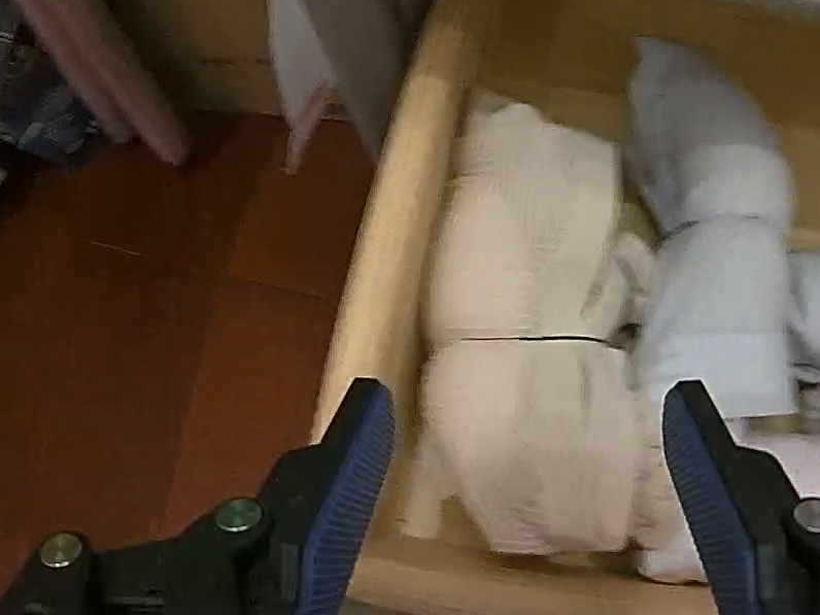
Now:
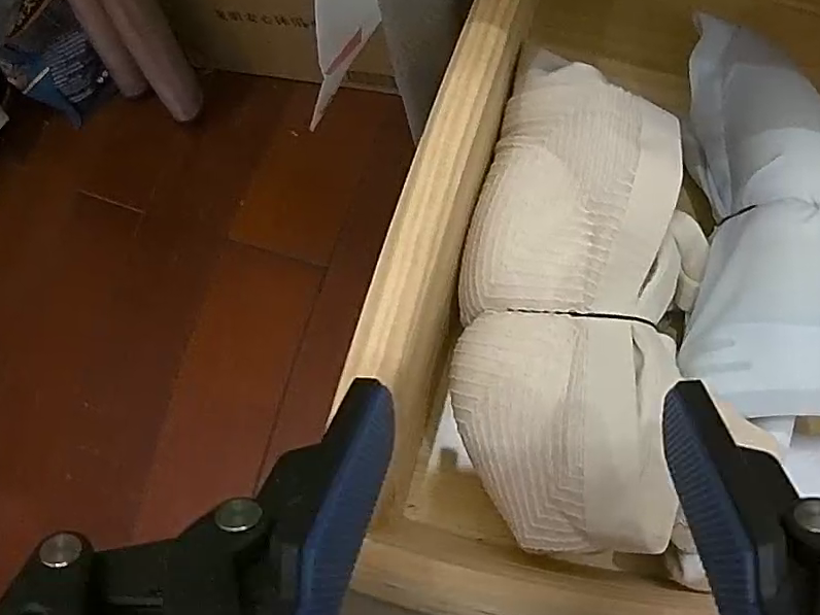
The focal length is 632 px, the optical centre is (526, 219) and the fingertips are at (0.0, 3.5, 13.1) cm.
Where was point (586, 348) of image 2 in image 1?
[540, 369]
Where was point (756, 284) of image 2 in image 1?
[698, 297]
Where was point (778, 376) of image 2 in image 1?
[723, 381]
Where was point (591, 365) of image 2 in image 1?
[546, 384]
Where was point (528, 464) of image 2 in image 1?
[494, 476]
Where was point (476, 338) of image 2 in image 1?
[440, 366]
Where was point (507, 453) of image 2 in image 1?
[474, 468]
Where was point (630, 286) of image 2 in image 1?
[576, 310]
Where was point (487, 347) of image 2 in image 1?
[451, 373]
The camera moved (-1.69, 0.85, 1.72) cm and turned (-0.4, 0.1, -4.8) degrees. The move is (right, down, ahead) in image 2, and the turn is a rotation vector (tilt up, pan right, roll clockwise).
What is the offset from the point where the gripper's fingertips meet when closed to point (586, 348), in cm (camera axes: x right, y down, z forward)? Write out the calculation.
Same point in image 1: (540, 369)
Lens distortion: small
Without the rotation = (540, 369) rotated by (0.4, -0.1, 4.8) degrees = (526, 365)
Shift in x = 526 − 586 = -60 px
Pixels from centre = 526 − 526 = 0 px
Depth = (focal length × move right − pixels from centre × move ahead) / shift = (632 × (-1.69) − 0 × 1.72) / (-60) = (-1068.08 − 0) / (-60) = -1068.08 / (-60) = 17.8 cm
Right of the camera = (x − centre x) × depth / focal length = (586 − 526) × 17.8 / 632 = 1.7 cm
Down from the camera = (y − centre y) × depth / focal length = (348 − 219) × 17.8 / 632 = 3.6 cm
Offset = (right, down, depth) − fingertips = (1.7, 3.6, 17.8) − (0.0, 3.5, 13.1) = (1.7, 0.1, 4.7) cm
Is that point where the fingertips would close? no
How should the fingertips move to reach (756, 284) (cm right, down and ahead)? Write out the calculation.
Same point in image 1: (698, 297)
Lens distortion: too large to triangulate
Depth ≈ 17.8 cm
Right of the camera ≈ 6.8 cm
Down from the camera ≈ 1.9 cm
Offset = (right, down, depth) − fingertips = (6.8, 1.9, 17.8) − (0.0, 3.5, 13.1) = (6.8, -1.6, 4.7) cm
Is that point where the fingertips would close? no
